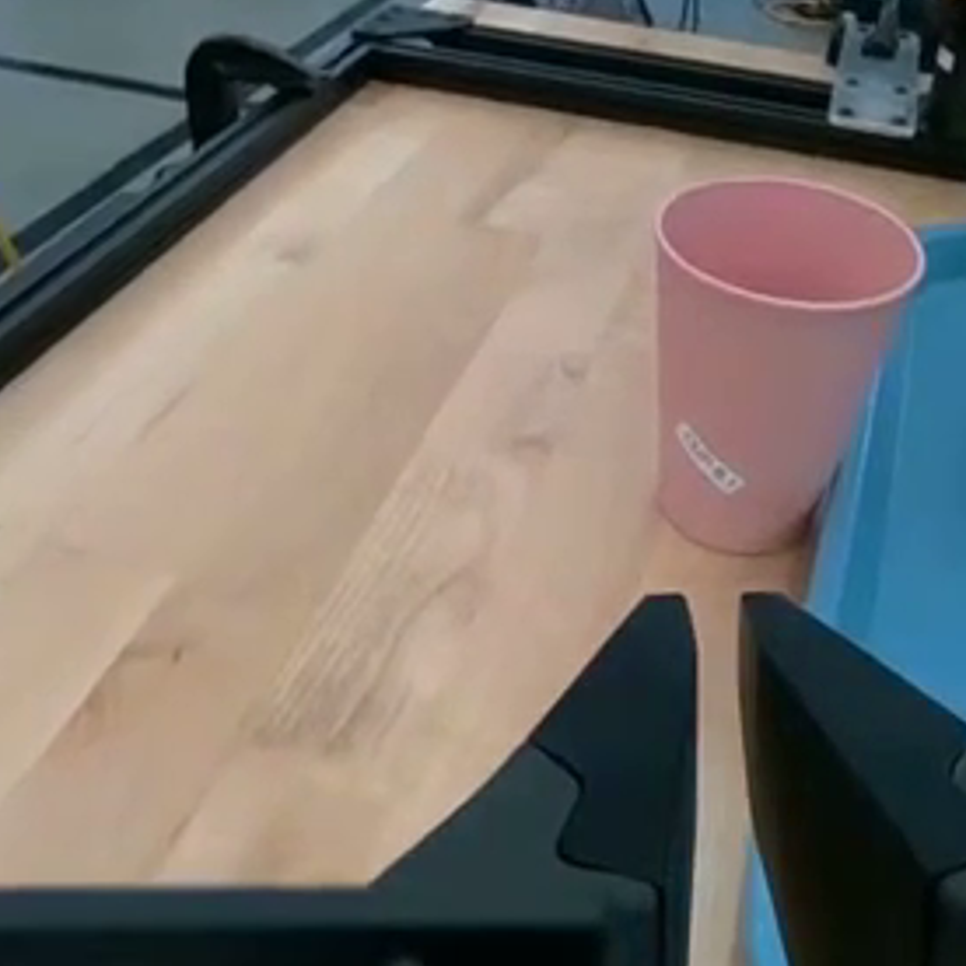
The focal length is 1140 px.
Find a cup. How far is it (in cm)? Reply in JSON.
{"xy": [775, 365], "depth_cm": 33.0}
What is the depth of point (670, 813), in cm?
6.5
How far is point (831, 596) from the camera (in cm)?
34.9
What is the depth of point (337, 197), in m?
0.568
